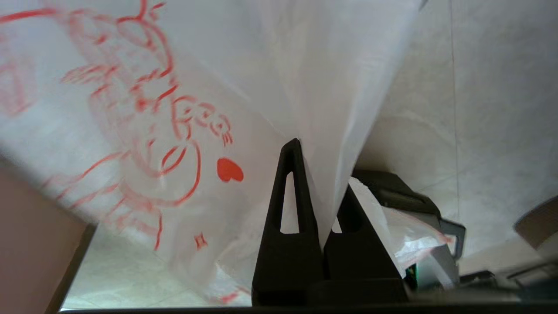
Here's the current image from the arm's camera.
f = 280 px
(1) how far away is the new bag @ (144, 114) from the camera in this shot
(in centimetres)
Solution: 57.2 cm
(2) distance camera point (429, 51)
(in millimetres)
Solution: 615 mm
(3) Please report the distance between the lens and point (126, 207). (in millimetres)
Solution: 655 mm
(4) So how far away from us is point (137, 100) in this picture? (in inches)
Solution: 21.8 in
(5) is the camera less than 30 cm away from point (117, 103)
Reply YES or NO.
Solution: NO
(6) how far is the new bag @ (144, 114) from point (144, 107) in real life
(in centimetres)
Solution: 1.5 cm
